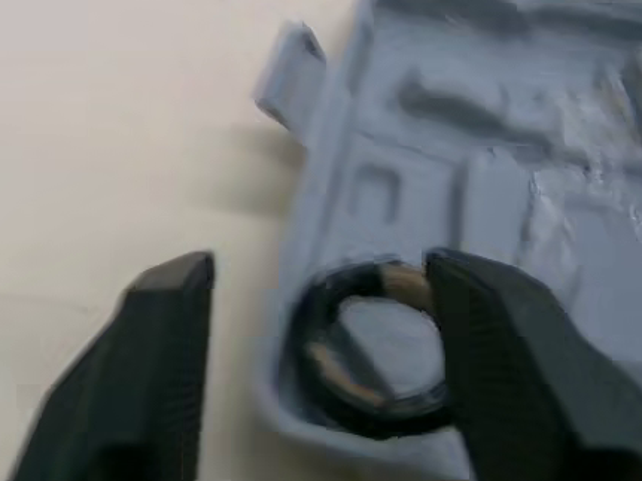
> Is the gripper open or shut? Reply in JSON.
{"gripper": "open"}
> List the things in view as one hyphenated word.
gripper-tray-ring-table
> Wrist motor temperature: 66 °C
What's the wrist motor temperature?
66 °C
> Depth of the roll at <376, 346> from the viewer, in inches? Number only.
5
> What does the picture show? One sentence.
A robot gripper's dark fingers are over a grey plastic tray or case on a pale surface, with a black ring-shaped object in its corner.
